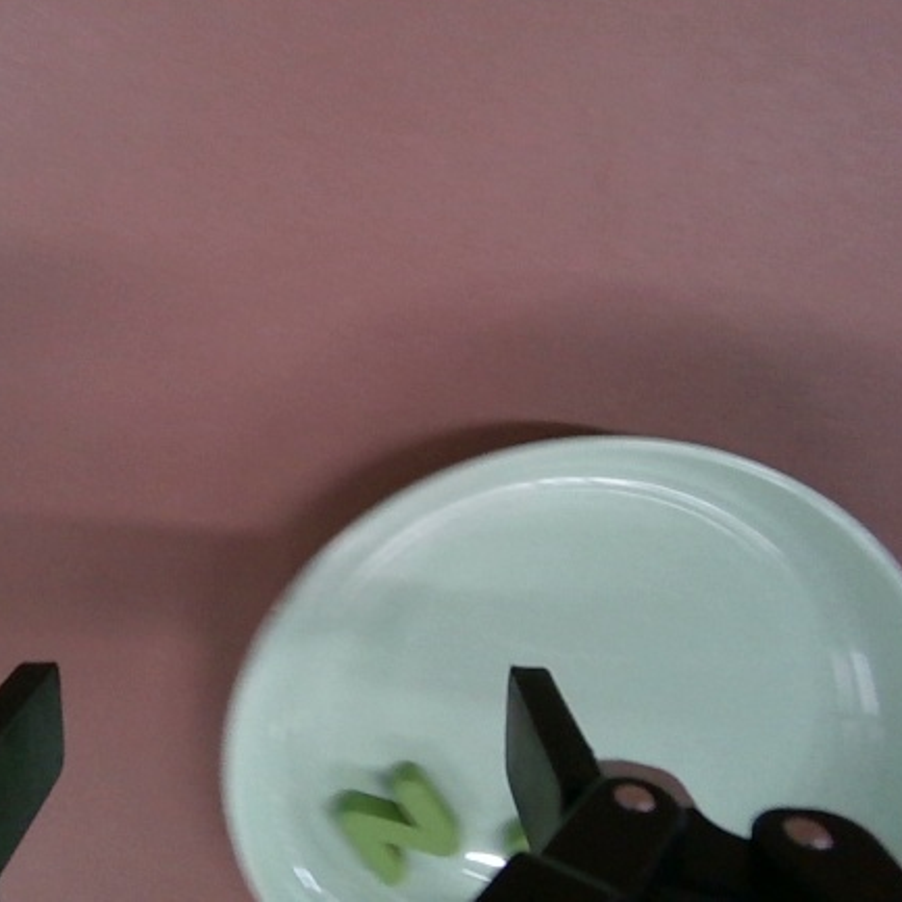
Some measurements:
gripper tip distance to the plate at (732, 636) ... 14.6 cm.
